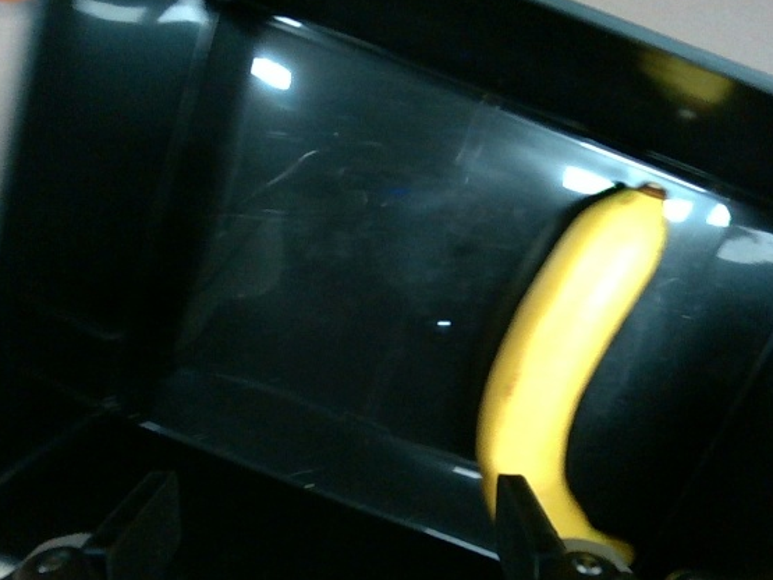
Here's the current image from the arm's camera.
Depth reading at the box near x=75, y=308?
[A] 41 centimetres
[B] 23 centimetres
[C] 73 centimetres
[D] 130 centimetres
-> B
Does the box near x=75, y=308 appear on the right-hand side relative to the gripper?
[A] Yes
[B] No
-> B
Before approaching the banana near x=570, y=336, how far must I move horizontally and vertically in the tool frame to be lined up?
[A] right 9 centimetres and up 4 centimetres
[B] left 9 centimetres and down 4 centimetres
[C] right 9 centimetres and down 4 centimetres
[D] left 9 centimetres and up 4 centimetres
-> A
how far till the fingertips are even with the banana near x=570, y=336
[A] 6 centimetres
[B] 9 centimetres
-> A
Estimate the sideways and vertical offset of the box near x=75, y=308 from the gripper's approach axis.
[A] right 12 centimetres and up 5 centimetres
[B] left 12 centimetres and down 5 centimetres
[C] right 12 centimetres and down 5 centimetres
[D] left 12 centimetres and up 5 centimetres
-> D
